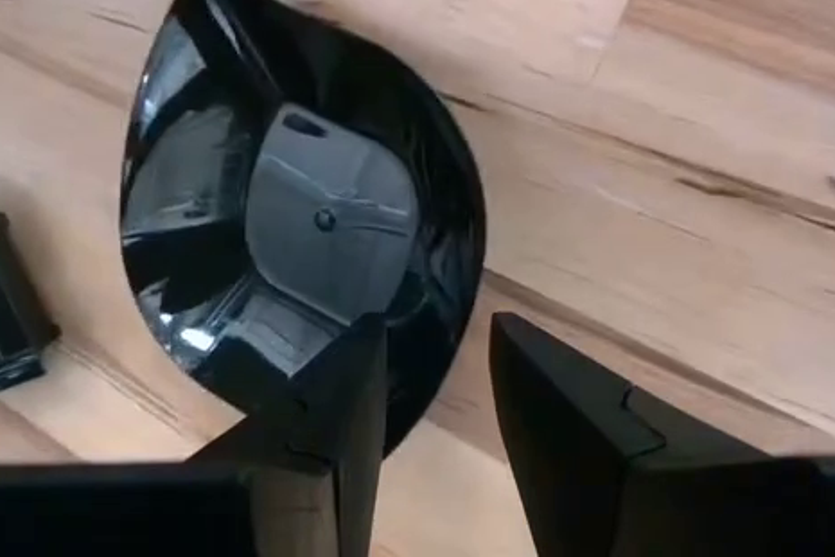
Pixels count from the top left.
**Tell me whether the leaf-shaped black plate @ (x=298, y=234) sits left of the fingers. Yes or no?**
yes

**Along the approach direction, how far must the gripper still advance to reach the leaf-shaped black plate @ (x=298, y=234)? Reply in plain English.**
Along the tool axis, the leaf-shaped black plate @ (x=298, y=234) sits beyond the tool tip by 0.020 meters.

